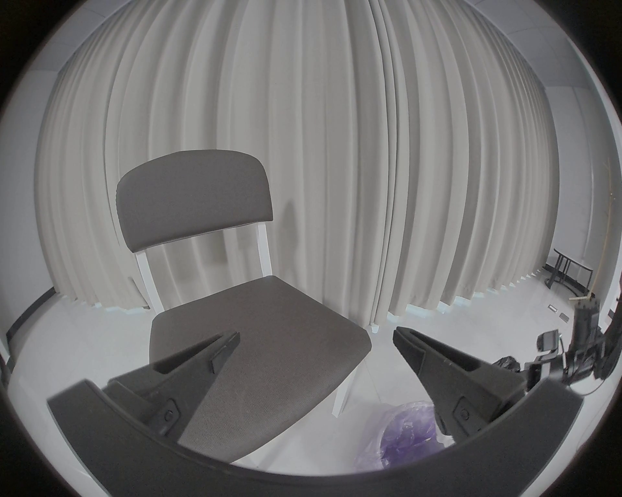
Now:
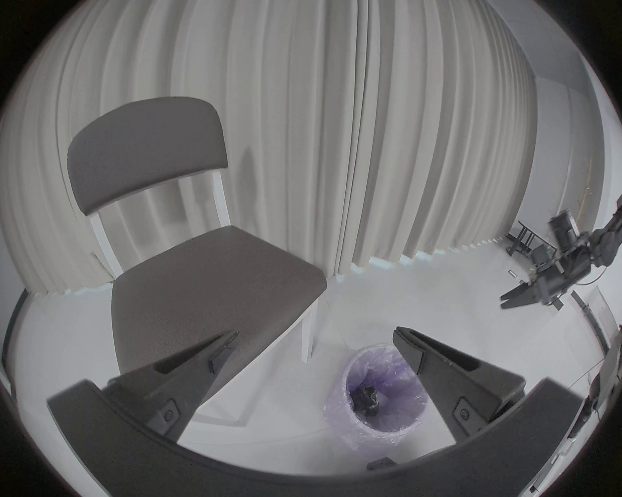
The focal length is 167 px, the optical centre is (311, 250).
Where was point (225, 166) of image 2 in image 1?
[271, 219]
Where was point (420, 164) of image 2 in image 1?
[454, 207]
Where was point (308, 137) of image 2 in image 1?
[347, 190]
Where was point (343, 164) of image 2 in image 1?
[381, 215]
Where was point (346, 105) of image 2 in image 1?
[381, 158]
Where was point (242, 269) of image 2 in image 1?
[287, 325]
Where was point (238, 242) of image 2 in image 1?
[281, 295]
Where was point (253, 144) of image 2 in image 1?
[295, 196]
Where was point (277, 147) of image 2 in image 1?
[316, 199]
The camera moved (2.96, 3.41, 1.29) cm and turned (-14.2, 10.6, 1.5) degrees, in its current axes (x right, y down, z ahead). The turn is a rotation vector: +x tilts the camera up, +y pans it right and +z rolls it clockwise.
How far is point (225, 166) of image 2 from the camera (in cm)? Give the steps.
Match in image 1: (271, 219)
Lens distortion: too large to triangulate
Depth ~ 40.5 cm
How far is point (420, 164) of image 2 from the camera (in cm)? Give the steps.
Match in image 1: (454, 207)
Lens distortion: too large to triangulate
Depth ~ 70.5 cm
